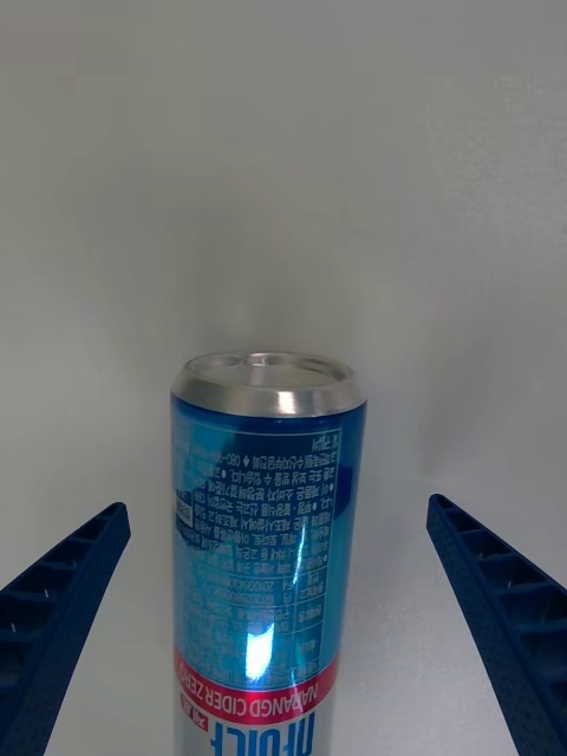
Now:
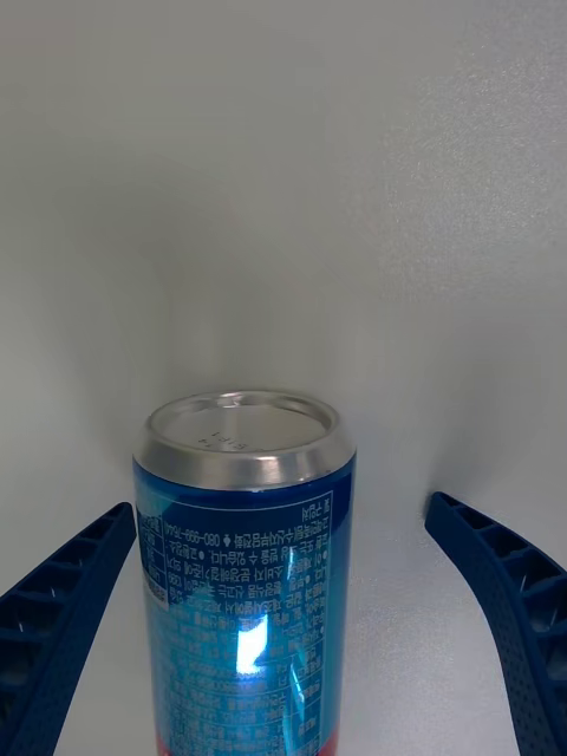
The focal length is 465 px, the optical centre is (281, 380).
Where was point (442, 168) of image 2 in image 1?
[460, 156]
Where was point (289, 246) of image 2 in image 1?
[319, 223]
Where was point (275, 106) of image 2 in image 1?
[314, 98]
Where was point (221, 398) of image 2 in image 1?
[250, 357]
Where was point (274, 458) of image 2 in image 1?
[291, 393]
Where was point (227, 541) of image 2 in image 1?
[246, 462]
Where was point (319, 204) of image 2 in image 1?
[348, 186]
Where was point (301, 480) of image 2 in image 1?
[314, 414]
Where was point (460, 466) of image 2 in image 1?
[465, 433]
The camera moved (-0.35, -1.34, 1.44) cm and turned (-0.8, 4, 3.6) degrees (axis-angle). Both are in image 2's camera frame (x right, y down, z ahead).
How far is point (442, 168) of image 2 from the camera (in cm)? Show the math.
Match in image 1: (460, 156)
Lens distortion: small
With the camera's turn undone = (460, 156) rotated by (0.8, -4, -3.6) degrees = (411, 144)
Parallax in x = 411 - 442 = -31 px
Pixels from centre = 411 - 281 = 130 px
Depth = (focal length * move right - pixels from centre * move ahead) / parallax = (465 * (-0.35) - 130 * 1.44) / (-31) = (-162.75 - 187.2) / (-31) = -349.95 / (-31) = 11.3 cm
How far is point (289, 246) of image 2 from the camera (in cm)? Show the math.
Match in image 1: (319, 223)
Lens distortion: small
With the camera's turn undone = (319, 223) rotated by (0.8, -4, -3.6) degrees = (276, 215)
Parallax in y = 215 - 246 = -31 px
Pixels from centre = 215 - 380 = -165 px
Depth = (focal length * move down - pixels from centre * move ahead) / parallax = (465 * (-1.34) - (-165) * 1.44) / (-31) = (-623.1 - (-237.6)) / (-31) = -385.5 / (-31) = 12.4 cm
